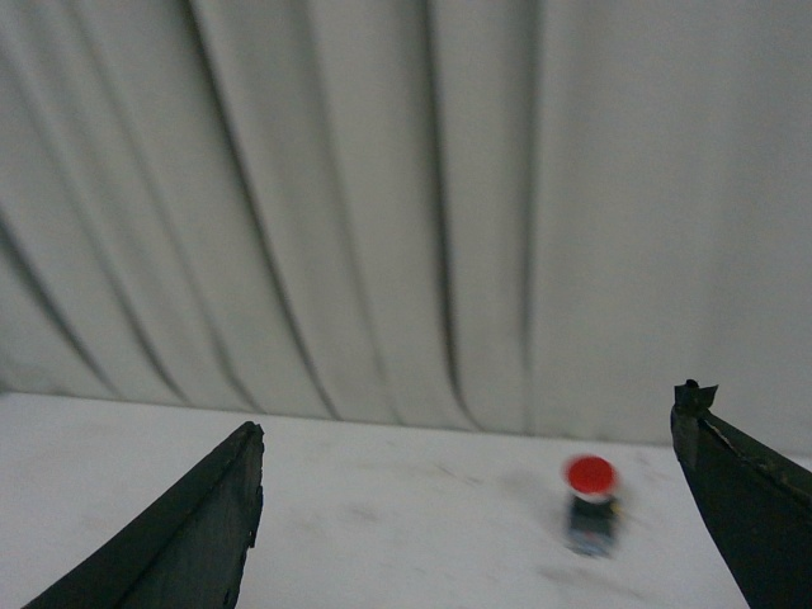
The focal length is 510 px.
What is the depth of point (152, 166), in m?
0.449
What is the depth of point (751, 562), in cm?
8.1
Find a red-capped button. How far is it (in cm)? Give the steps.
Position in the image: (590, 475)
Opposite edges: (566, 475), (615, 475)
Span in the image = 615 − 566 = 49 px
Actual span ≈ 3.6 cm
Distance from the camera = focal length × actual span / span in the image = 510 × 3.6 / 49 = 37.5 cm
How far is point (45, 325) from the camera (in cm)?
63.0
